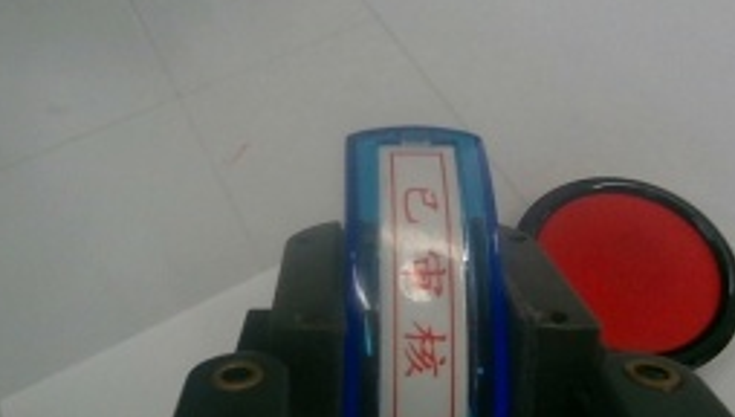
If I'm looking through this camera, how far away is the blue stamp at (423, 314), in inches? 3.3 in
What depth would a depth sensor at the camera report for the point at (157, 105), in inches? 10.1 in
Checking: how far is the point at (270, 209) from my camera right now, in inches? 8.9 in
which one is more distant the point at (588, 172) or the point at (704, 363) The point at (588, 172)
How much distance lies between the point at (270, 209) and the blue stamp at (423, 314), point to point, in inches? 5.9 in
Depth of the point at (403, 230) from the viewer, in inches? 3.5 in
